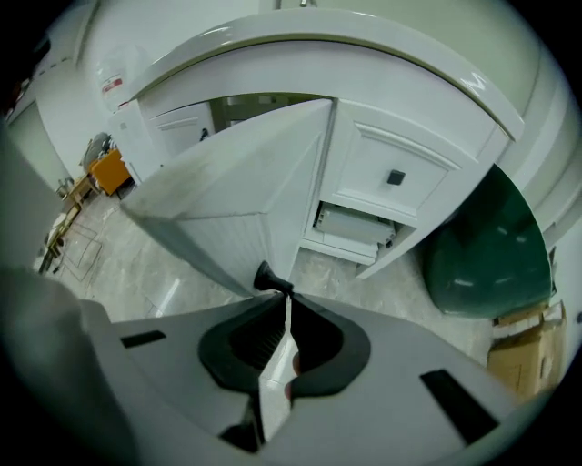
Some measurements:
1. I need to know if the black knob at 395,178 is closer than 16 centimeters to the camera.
No
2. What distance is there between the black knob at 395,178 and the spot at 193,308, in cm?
approx 89.6 centimeters
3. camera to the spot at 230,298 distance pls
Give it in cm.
58.0 centimeters, roughly.
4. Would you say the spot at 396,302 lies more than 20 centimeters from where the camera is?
Yes
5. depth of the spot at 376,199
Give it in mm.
Roughly 277 millimeters from the viewpoint.
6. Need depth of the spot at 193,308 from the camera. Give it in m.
Around 0.539 meters.
